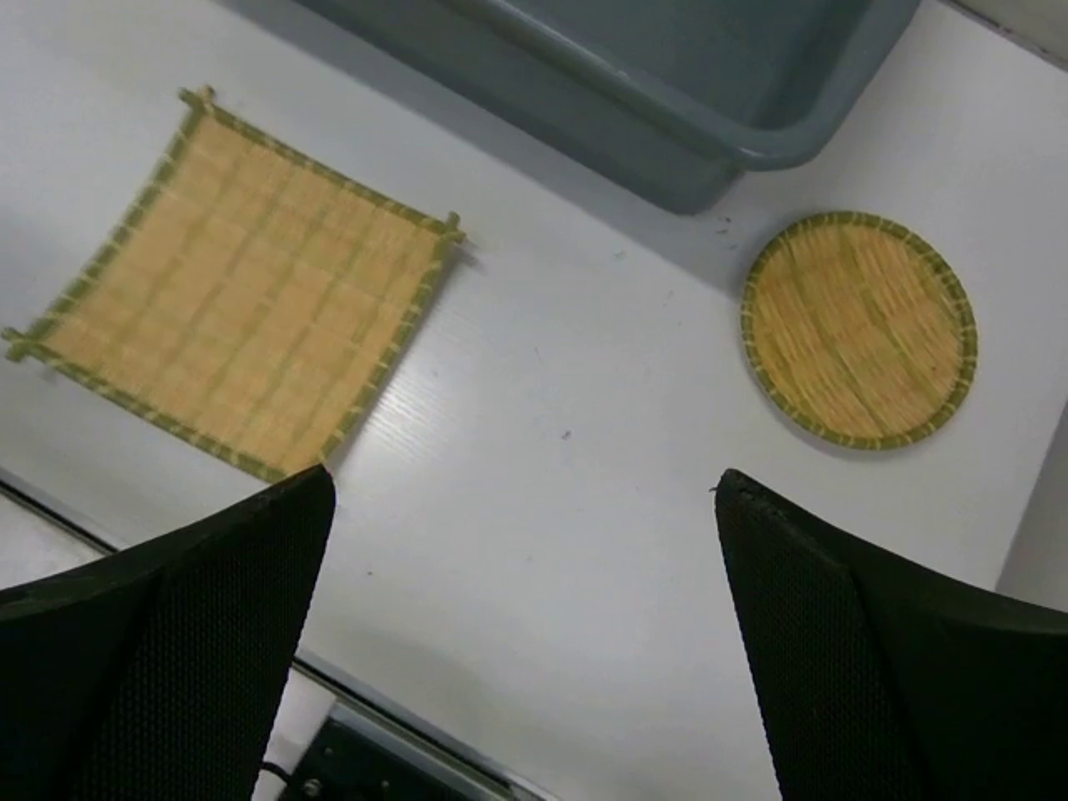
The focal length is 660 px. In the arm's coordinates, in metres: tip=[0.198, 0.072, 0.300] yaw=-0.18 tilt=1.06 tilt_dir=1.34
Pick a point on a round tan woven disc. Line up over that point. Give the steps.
Round tan woven disc: pixel (858, 324)
Where the gripper would land: (503, 504)
Error right in the picture ≈ 0.259 m
Error up in the picture ≈ 0.133 m
Picture right, in the arm's axes = (cos(yaw), sin(yaw)) = (cos(-0.18), sin(-0.18)) = (0.984, -0.179)
Picture up, in the arm's axes = (-sin(yaw), cos(yaw)) = (0.179, 0.984)
Move = error right × picture right + error up × picture up = 0.259 × (0.984, -0.179) + 0.133 × (0.179, 0.984) = (0.279, 0.085) m
Goal = tip + move = (0.198, 0.072) + (0.279, 0.085) = (0.477, 0.157) m
Distance to move = √(0.279² + 0.085²) = 0.292 m
Already lined up (within 0.02 m)? 0.292 ≥ 0.02, so no
